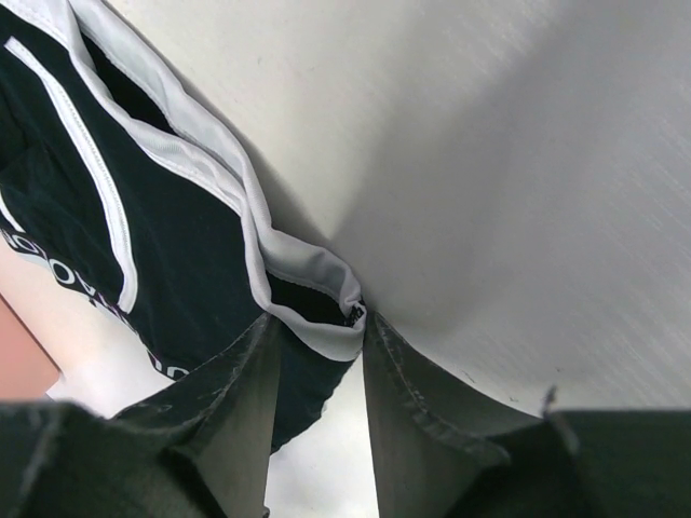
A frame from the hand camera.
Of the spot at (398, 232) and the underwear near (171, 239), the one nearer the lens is the spot at (398, 232).
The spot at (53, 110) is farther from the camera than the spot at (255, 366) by 6.7 centimeters.
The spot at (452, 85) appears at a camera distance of 9.3 centimeters.
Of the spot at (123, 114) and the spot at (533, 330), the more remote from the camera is the spot at (123, 114).
